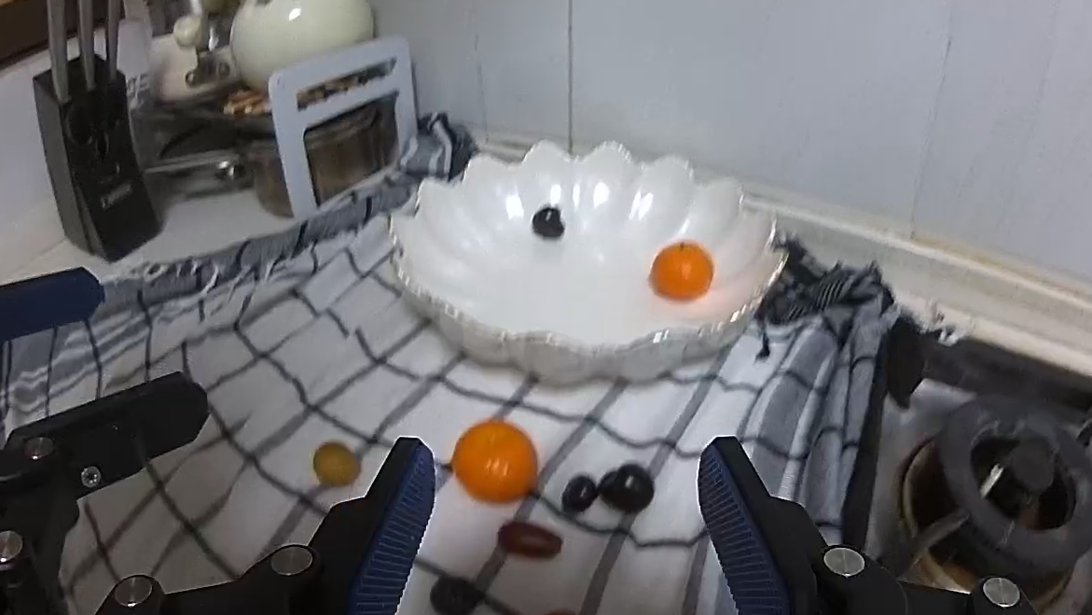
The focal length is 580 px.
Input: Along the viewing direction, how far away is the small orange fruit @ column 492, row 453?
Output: That's 280 millimetres.
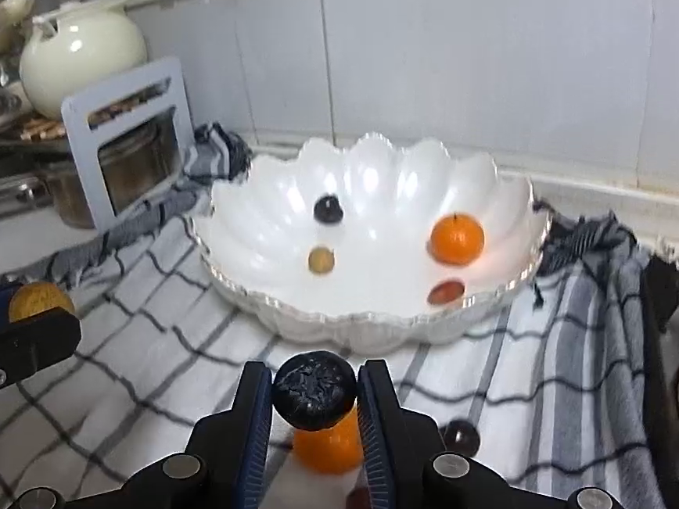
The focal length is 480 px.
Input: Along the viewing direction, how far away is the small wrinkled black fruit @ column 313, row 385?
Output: That's 113 millimetres.
